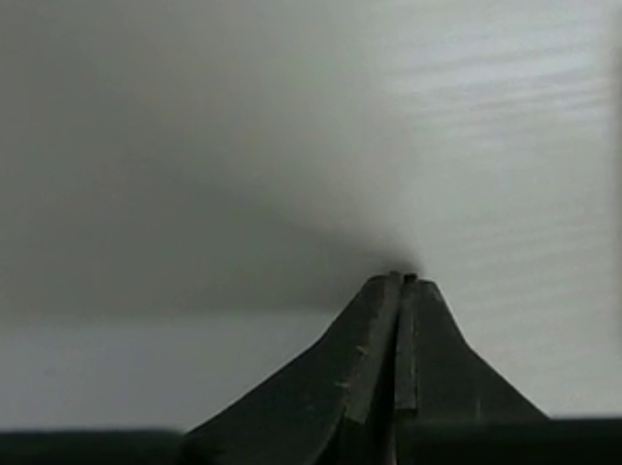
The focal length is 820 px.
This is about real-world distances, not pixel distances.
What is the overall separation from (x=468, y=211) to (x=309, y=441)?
0.07 m

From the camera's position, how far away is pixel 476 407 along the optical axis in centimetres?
8.4

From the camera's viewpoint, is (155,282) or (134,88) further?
(155,282)

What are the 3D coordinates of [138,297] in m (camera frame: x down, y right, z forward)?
(0.011, -0.029, 0.146)

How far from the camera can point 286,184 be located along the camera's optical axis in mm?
136

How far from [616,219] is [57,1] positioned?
0.10 meters

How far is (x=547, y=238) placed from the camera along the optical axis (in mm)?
148

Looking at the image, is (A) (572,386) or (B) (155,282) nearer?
(B) (155,282)

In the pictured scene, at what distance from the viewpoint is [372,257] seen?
14.6 cm

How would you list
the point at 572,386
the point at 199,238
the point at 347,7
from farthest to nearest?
1. the point at 572,386
2. the point at 199,238
3. the point at 347,7

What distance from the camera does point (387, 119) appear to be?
13.1 centimetres

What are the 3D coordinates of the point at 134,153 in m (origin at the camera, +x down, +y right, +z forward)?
(-0.012, -0.027, 0.130)

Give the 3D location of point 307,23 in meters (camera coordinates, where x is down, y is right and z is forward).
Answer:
(-0.031, 0.000, 0.120)

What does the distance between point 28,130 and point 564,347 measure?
108 millimetres

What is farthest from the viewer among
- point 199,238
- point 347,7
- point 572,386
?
point 572,386

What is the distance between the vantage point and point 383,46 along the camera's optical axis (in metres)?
0.12

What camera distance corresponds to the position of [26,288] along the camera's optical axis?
0.14 meters

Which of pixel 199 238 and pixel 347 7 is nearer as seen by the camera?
pixel 347 7

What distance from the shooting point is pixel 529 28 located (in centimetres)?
12.3

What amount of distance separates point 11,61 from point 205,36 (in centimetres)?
2.7

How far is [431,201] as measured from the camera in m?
0.14

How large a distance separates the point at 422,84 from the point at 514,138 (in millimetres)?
20
